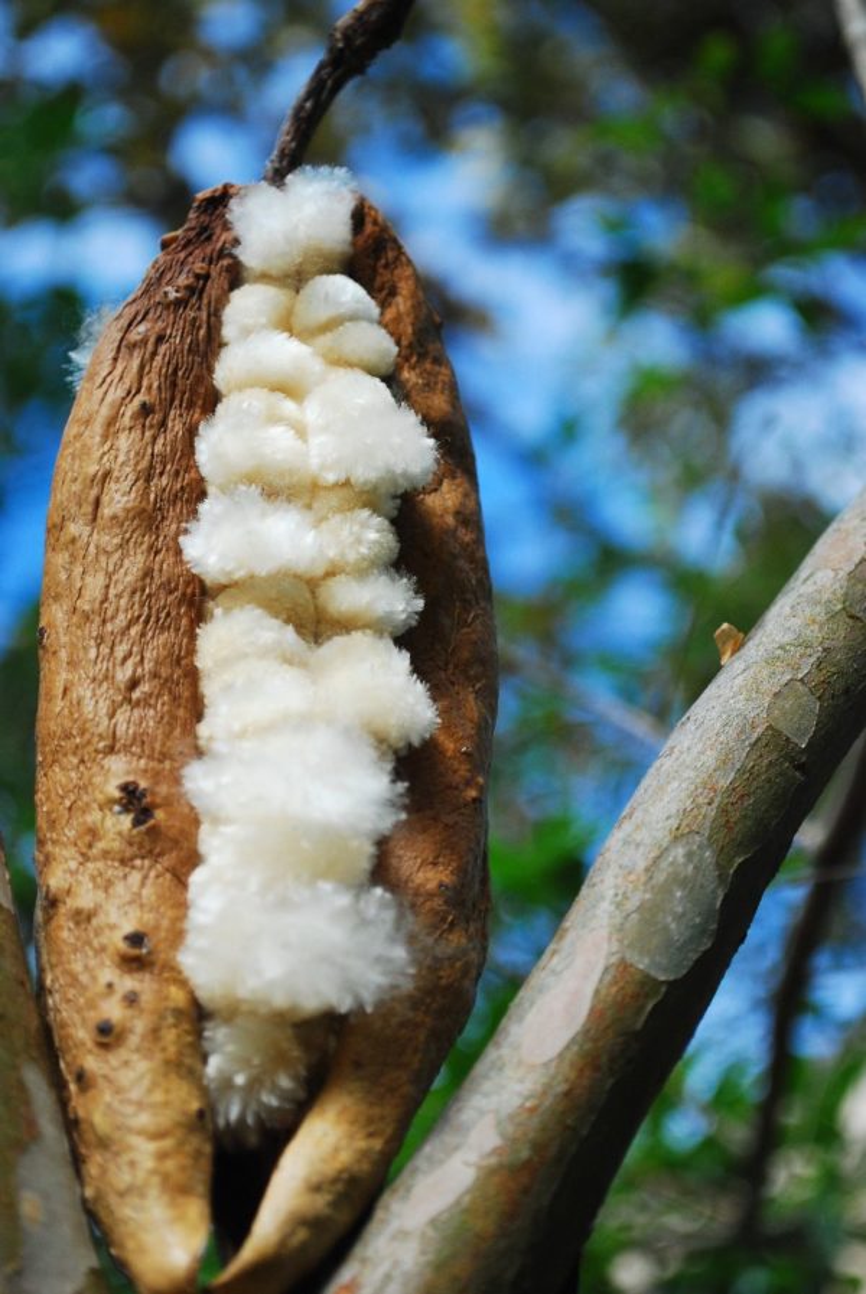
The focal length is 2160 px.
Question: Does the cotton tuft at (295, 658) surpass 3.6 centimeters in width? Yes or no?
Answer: no

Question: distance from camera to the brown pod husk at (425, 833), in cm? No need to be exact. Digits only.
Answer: 25

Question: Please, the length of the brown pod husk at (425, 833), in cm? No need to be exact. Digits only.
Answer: 12

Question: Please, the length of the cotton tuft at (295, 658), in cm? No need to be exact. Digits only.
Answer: 11

